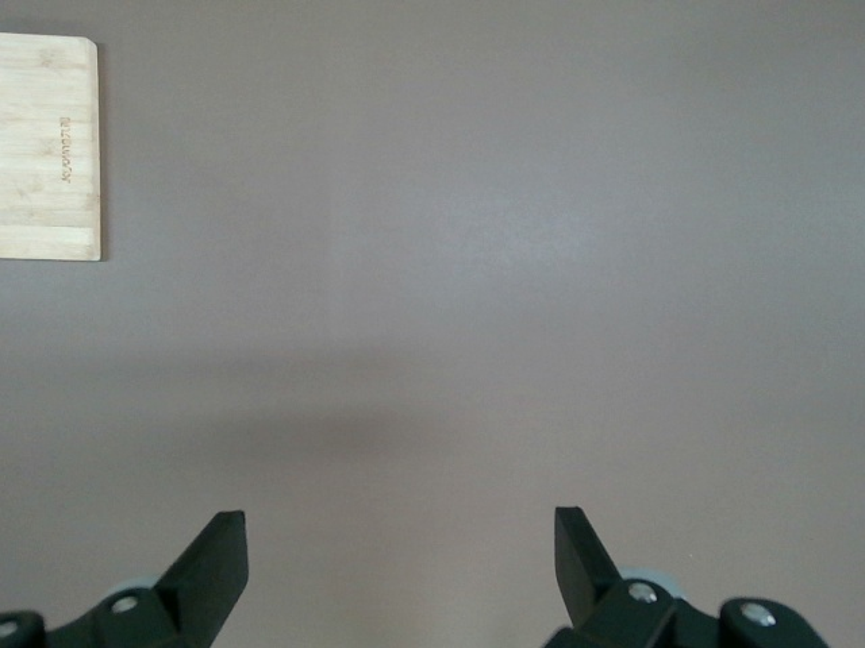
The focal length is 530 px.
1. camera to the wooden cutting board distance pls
57.2 cm
